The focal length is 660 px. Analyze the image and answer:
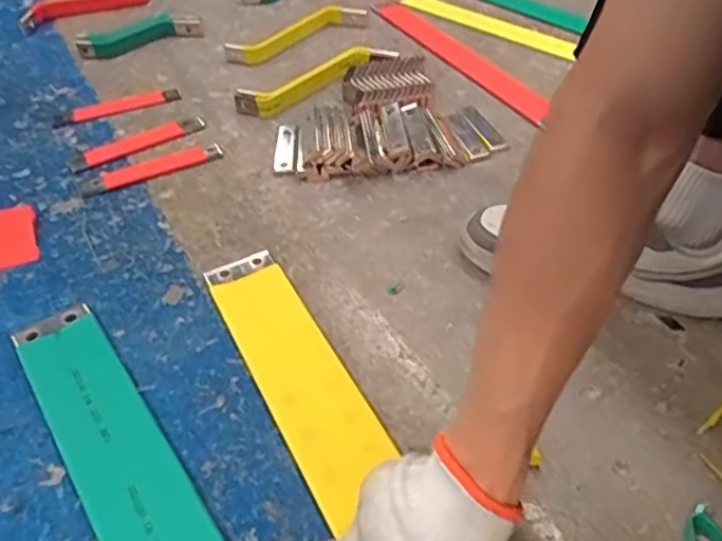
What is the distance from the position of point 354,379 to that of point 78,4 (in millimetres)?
1032

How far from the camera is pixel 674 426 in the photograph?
57.0cm

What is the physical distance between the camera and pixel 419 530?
423 millimetres

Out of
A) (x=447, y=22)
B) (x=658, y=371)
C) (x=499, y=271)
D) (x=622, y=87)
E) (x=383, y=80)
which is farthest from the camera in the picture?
(x=447, y=22)

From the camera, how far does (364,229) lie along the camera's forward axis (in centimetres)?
77.8

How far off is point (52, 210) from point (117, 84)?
0.32 m

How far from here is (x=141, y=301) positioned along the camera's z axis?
70.8 cm

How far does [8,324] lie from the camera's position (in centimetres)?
69.3

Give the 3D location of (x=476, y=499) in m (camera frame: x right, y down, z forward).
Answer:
(0.070, 0.139, 0.401)

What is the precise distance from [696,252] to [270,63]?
2.387 feet

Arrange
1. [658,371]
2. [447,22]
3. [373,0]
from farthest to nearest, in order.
[373,0] > [447,22] > [658,371]

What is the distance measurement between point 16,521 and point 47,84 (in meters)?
0.77

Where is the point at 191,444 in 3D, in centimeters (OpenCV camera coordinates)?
(-14.8, 15.3, 58.0)

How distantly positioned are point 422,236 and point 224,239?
0.23 meters

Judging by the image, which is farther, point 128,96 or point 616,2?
point 128,96

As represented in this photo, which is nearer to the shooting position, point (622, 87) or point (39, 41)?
point (622, 87)

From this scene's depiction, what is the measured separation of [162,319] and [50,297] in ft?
0.45

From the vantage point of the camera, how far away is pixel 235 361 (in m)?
0.65

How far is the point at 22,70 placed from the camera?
1.09 metres

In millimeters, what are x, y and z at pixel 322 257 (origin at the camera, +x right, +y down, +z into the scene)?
(-43, -15, 748)

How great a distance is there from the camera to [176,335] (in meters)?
0.67

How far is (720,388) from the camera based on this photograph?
59.7 centimetres

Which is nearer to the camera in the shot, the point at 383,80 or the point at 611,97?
the point at 611,97
